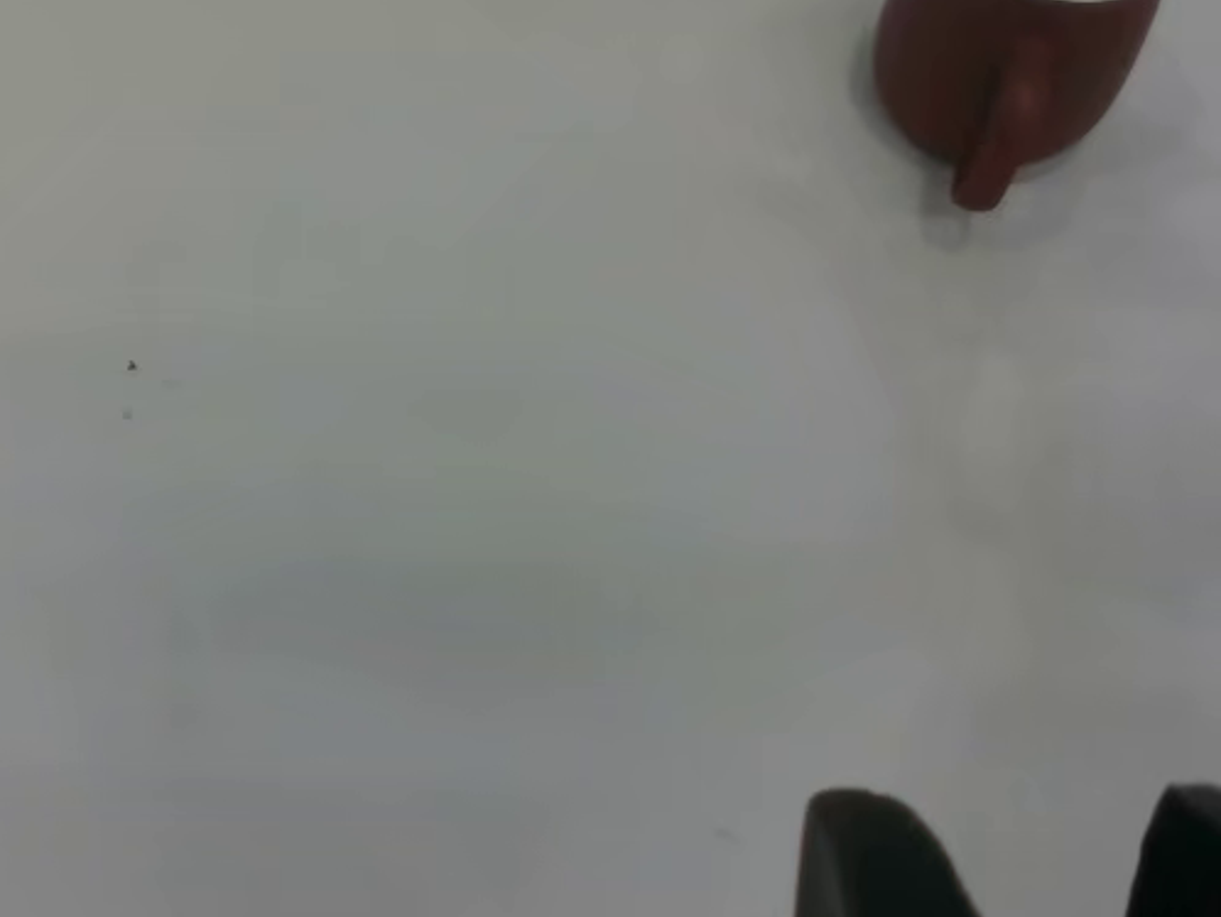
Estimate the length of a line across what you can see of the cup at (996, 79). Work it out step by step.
True size ≈ 9.0 cm
Opposite edges: (876, 79), (1124, 79)
Size in pixels = 1124 − 876 = 248 px
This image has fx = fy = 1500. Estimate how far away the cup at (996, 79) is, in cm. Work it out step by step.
Depth = focal length × true size / size in pixels = 1500 × 9.0 / 248 = 54.4 cm
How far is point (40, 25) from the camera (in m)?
0.599
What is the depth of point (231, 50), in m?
0.596
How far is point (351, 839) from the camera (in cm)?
46.2
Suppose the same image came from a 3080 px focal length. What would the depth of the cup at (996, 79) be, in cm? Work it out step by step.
Depth = focal length × true size / size in pixels = 3080 × 9.0 / 248 = 111.8 cm
